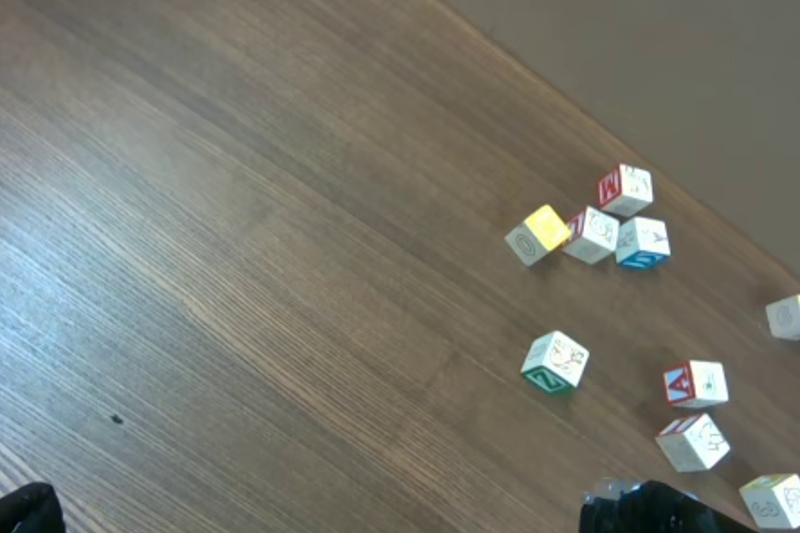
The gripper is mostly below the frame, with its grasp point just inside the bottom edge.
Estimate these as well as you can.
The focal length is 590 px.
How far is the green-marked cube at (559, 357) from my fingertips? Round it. Approximately 13 in.
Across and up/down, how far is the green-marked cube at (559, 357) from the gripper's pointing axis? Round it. Right 6 in, then down 5 in.
